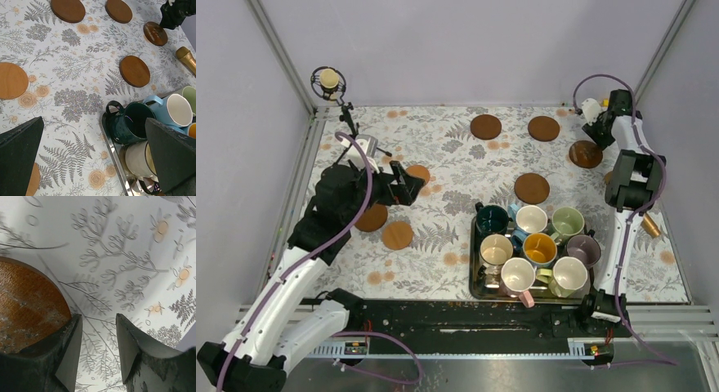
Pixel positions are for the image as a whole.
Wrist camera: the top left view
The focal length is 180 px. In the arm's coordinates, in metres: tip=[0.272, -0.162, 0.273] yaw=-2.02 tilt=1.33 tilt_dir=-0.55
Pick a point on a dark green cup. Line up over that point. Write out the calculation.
Dark green cup: pixel (132, 122)
Going straight down, the gripper lands at: (45, 157)
Gap right in the picture ≈ 0.211 m
Gap up in the picture ≈ 0.097 m
Picture right, in the arm's axes = (cos(yaw), sin(yaw)) = (cos(-2.02), sin(-2.02)) = (-0.434, -0.901)
Picture up, in the arm's axes = (-sin(yaw), cos(yaw)) = (0.901, -0.434)
Move = gap right * picture right + gap up * picture up = 0.211 * (-0.434, -0.901) + 0.097 * (0.901, -0.434) = (-0.004, -0.232) m
Goal = tip + move = (0.272, -0.162) + (-0.004, -0.232) = (0.268, -0.394) m
Distance to move = sqrt((-0.004)^2 + (-0.232)^2) = 0.232 m
Lined up before the move (within 0.02 m)? 0.232 >= 0.02, so no
